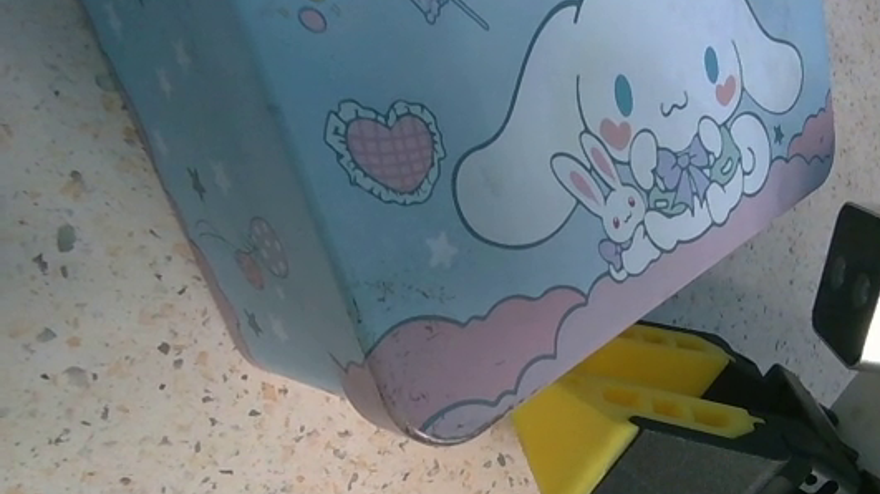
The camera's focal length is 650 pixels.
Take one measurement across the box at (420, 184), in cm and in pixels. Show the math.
Physical size ~ 17.4 cm
Opposite edges: (164, 184), (819, 184)
Apparent size = 819 - 164 = 655 px
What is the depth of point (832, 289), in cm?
18.0
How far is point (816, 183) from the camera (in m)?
0.194
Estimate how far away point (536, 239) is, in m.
0.119
